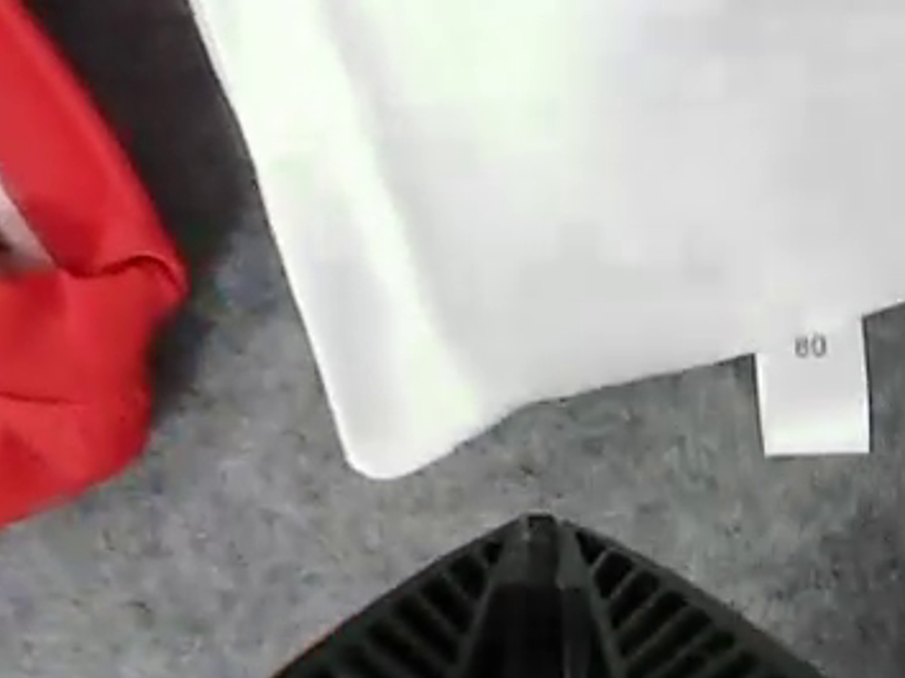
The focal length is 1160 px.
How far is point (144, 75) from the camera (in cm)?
16.7
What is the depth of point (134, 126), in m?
0.17
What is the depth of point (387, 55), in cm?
16.5
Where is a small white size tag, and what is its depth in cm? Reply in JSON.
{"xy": [814, 379], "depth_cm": 17.6}
